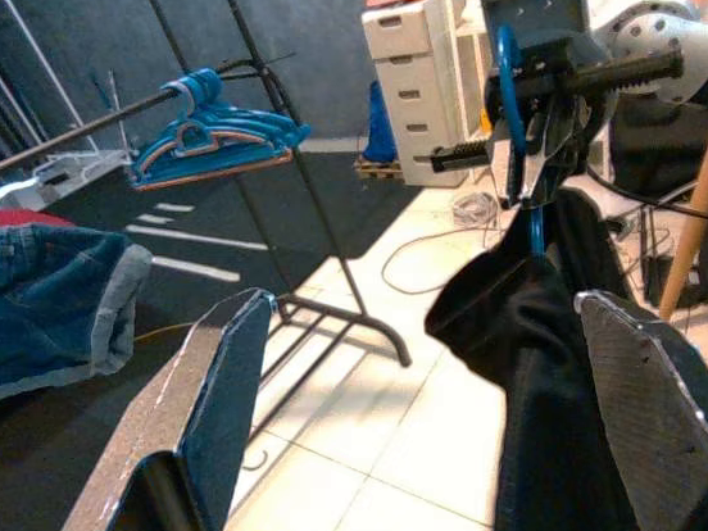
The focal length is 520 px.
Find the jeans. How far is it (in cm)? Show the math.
Pixel: (48, 305)
Opposite edges: (56, 227), (56, 385)
Apparent span = 385 - 227 = 158 px
Real span ~ 23.9 cm
Distance = focal length * real span / apparent span = 520 * 23.9 / 158 = 78.7 cm
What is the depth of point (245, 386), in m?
0.089
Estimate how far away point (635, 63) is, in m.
0.207
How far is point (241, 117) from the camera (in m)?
0.984
